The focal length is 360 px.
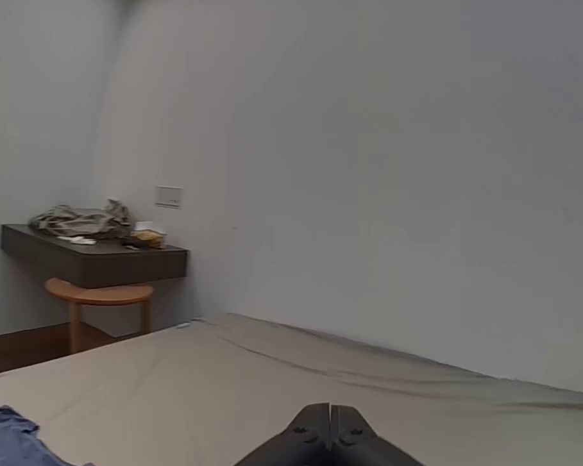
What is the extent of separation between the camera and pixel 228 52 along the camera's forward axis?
1.712 m

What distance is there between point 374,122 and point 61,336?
2235 millimetres

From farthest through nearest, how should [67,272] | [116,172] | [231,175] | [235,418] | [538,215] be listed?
[116,172] → [231,175] → [67,272] → [538,215] → [235,418]

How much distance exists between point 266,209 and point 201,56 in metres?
0.946

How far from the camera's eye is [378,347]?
4.480 ft

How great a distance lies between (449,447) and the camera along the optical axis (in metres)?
0.701

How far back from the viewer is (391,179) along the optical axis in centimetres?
136.1

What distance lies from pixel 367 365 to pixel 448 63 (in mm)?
1203

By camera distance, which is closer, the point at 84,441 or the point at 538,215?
the point at 84,441

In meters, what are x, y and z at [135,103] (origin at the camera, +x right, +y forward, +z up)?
(-0.943, 1.993, 0.778)

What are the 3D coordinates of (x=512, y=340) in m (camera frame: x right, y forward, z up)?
(0.812, 1.142, -0.393)

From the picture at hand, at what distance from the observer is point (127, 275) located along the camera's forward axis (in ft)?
4.707

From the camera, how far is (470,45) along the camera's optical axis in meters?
1.231

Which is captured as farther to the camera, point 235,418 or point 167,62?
point 167,62

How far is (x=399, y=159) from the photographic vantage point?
4.431 ft

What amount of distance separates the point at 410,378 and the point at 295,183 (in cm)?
90.1

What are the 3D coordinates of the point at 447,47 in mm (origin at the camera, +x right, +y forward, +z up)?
(610, 1270, 766)

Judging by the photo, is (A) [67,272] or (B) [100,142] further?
(B) [100,142]

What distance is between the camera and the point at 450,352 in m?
1.242

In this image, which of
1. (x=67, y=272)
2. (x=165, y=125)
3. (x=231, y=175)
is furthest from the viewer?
(x=165, y=125)

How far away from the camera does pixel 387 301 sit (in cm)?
135.4

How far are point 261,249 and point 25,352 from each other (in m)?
1.628

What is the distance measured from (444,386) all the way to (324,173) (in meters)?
0.934
